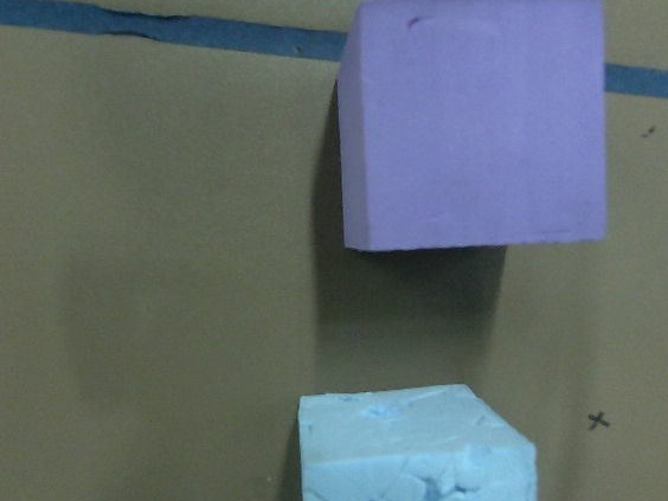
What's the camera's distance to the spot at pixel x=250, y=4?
Close to 186mm.
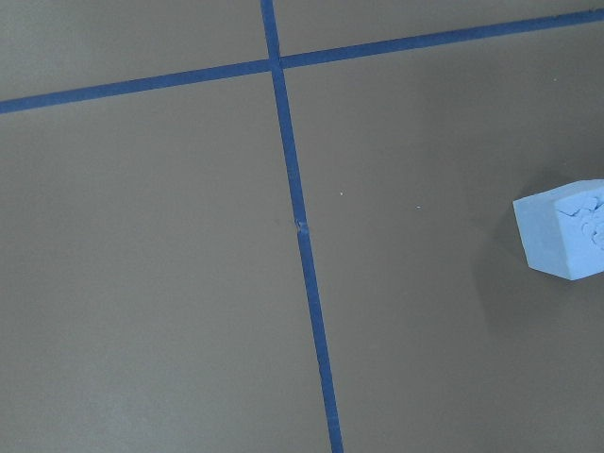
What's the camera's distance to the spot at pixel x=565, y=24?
Close to 366mm.
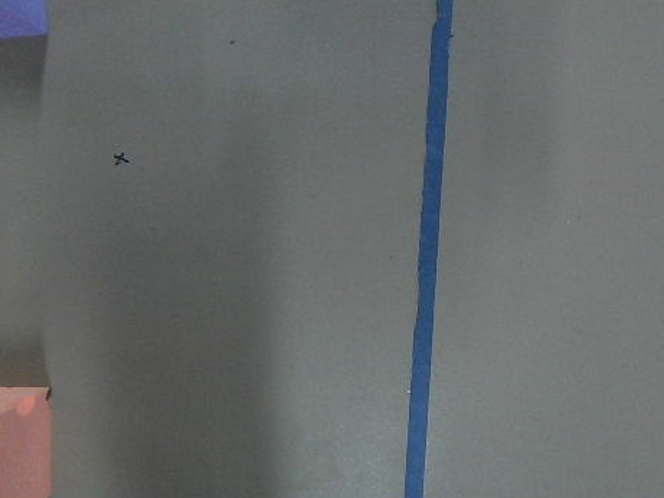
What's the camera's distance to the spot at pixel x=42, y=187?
Close to 359mm.
